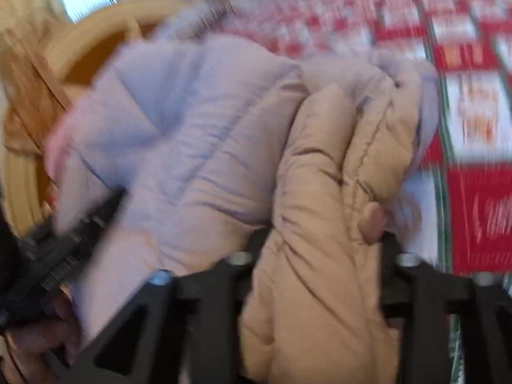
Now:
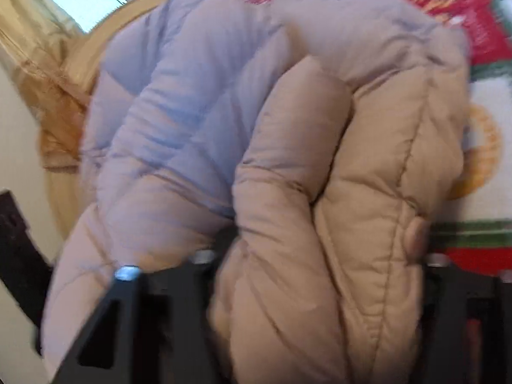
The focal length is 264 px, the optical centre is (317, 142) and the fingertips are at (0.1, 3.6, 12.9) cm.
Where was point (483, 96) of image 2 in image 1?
[414, 190]
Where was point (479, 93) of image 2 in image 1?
[412, 187]
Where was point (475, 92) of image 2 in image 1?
[410, 186]
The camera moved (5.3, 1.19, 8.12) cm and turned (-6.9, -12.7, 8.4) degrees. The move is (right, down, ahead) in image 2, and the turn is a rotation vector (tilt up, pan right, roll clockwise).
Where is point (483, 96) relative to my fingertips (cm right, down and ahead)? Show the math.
In image 1: (414, 190)
Lens distortion: too large to triangulate
Depth by eye ≈ 11.7 cm
Right of the camera ≈ 8.7 cm
Down from the camera ≈ -2.4 cm
Offset = (right, down, depth) - fingertips = (8.7, -2.4, 11.7) - (0.1, 3.6, 12.9) = (8.6, -6.0, -1.2) cm
Between the fingers? no
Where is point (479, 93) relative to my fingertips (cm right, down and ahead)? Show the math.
In image 1: (412, 187)
Lens distortion: too large to triangulate
Depth by eye ≈ 11.9 cm
Right of the camera ≈ 8.6 cm
Down from the camera ≈ -2.6 cm
Offset = (right, down, depth) - fingertips = (8.6, -2.6, 11.9) - (0.1, 3.6, 12.9) = (8.5, -6.2, -1.0) cm
Between the fingers? no
